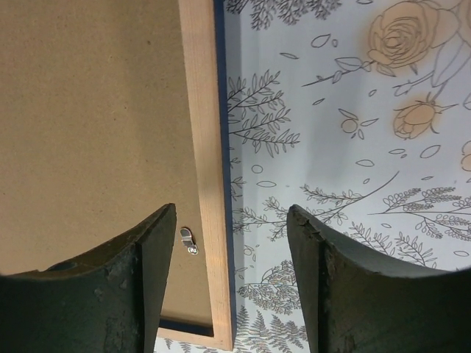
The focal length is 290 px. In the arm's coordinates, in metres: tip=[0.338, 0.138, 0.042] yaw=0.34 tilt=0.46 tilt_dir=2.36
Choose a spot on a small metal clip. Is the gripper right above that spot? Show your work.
Small metal clip: pixel (187, 237)
Where the gripper would land: (241, 182)
Error right in the picture ≈ -0.036 m
Error up in the picture ≈ -0.041 m
Picture right, in the arm's axes = (cos(yaw), sin(yaw)) = (cos(0.34), sin(0.34)) = (0.943, 0.333)
Picture up, in the arm's axes = (-sin(yaw), cos(yaw)) = (-0.333, 0.943)
Move = error right × picture right + error up × picture up = -0.036 × (0.943, 0.333) + (-0.041) × (-0.333, 0.943) = (-0.020, -0.051) m
Goal = tip + move = (0.338, 0.138) + (-0.020, -0.051) = (0.318, 0.087) m
Length of the move = √((-0.020)² + (-0.051)²) = 0.055 m
Lined up (within 0.02 m)? 0.055 ≥ 0.02, so no
